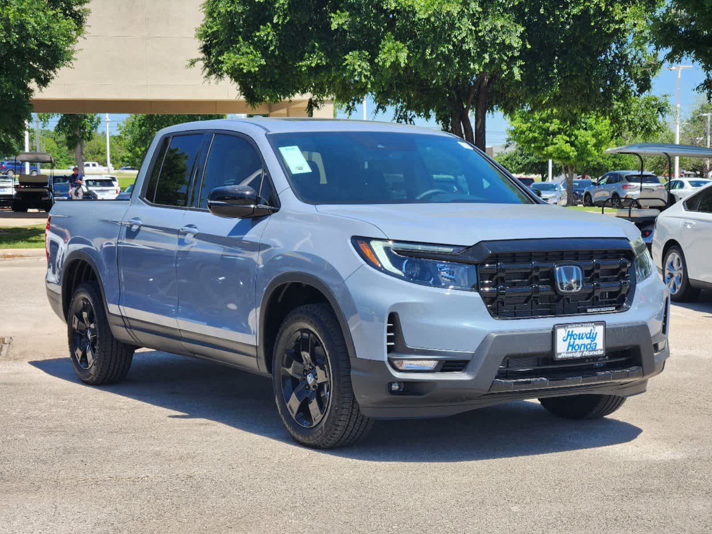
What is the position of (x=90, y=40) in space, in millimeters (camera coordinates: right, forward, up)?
(-9678, 38562, 8243)

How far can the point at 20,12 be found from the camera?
2450 cm

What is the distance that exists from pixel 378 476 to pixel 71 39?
23.4 metres

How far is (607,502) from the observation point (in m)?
5.00

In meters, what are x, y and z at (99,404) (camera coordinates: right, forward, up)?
(-1.81, 7.47, -0.97)

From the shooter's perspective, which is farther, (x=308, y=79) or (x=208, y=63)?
(x=208, y=63)

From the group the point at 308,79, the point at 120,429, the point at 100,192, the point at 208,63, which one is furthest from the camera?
the point at 100,192

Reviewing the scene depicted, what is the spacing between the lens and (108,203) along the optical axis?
825cm

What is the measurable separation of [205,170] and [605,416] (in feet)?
10.3

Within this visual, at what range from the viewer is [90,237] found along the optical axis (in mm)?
8164

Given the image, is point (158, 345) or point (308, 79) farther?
point (308, 79)

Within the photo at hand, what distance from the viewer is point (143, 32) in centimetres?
3872

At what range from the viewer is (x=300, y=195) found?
249 inches

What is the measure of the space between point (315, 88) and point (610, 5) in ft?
27.6

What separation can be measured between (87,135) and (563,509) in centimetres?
6009

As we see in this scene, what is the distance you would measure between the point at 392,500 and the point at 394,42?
2154 centimetres

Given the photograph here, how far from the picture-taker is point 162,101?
1639 inches

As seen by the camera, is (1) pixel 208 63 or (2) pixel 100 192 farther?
(2) pixel 100 192

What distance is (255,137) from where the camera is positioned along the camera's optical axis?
6777 millimetres

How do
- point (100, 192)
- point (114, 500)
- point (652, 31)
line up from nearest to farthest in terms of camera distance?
point (114, 500), point (652, 31), point (100, 192)

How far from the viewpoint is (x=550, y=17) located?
26.2 meters

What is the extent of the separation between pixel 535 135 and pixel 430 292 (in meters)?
63.1

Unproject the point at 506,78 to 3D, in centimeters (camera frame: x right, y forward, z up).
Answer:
(382, 2698, 482)
